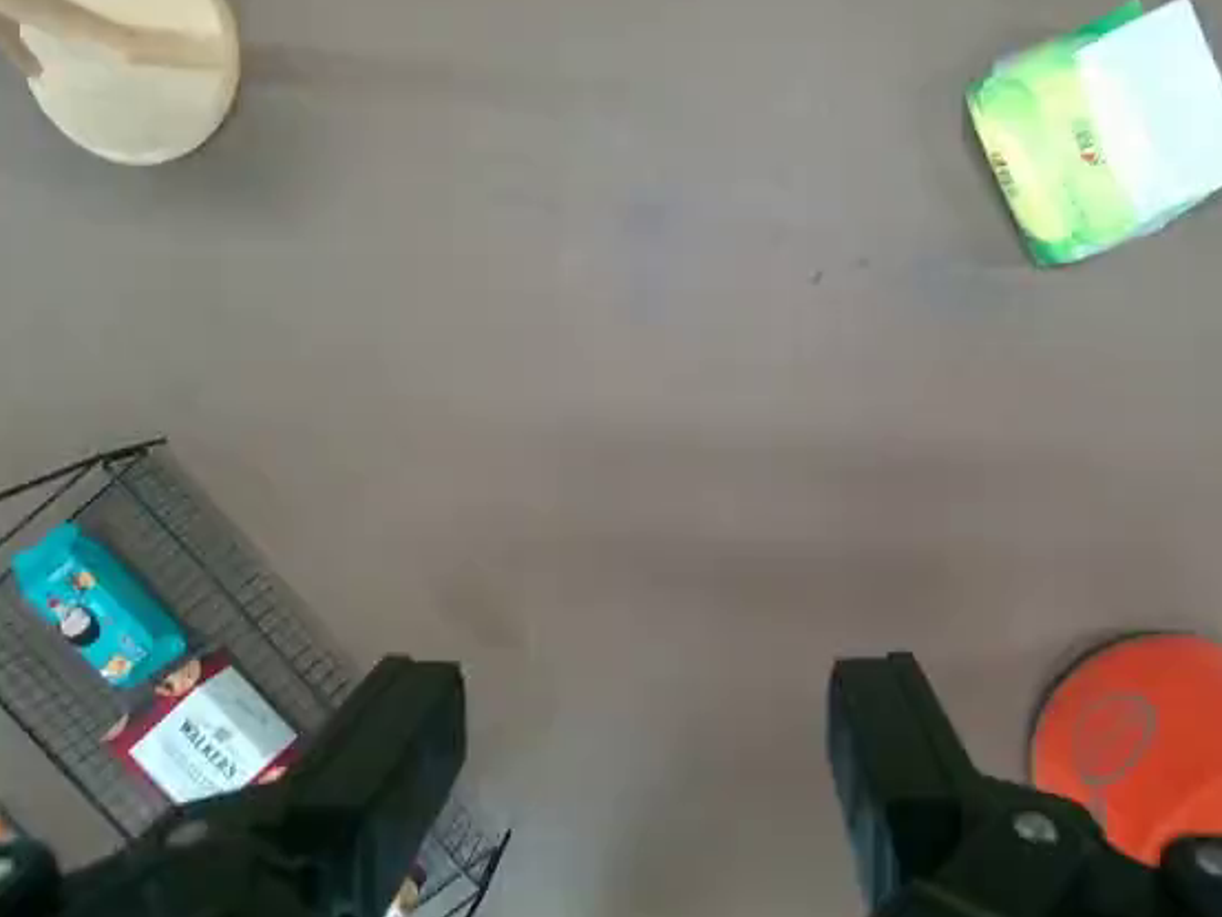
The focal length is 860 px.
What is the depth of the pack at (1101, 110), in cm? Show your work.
Physical span ~ 12.7 cm
Endpoints: (1068, 34), (1154, 228)
Span in pixels = sqrt((1154 - 1068)**2 + (228 - 34)**2) = 212 px
Depth = focal length * physical span / span in pixels = 860 * 12.7 / 212 = 51.5 cm
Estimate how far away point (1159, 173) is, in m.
0.506
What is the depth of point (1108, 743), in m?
0.527
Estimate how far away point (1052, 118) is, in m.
0.513
